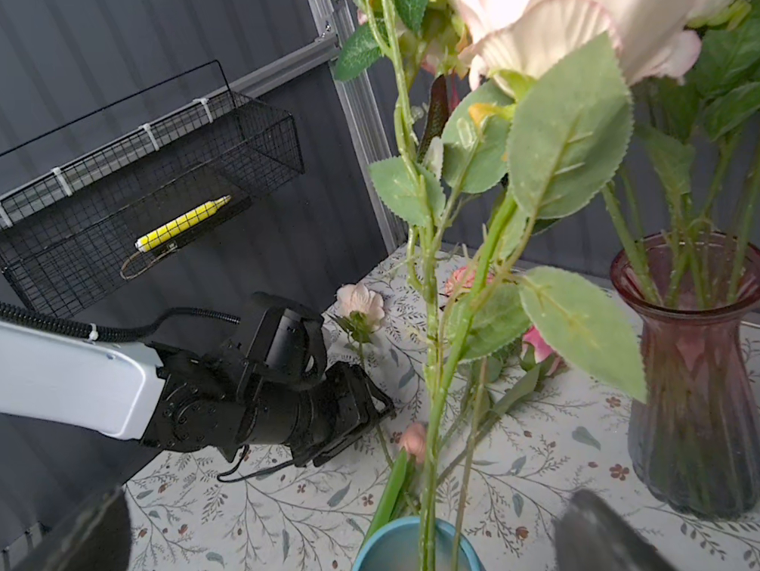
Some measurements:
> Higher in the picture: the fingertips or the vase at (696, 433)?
The vase at (696, 433) is higher in the picture.
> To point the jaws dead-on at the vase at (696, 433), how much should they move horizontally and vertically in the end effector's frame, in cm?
The gripper should go 26.3 centimeters to the right and 21.4 centimeters down.
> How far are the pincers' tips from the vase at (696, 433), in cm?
It measures 40.5 centimeters.
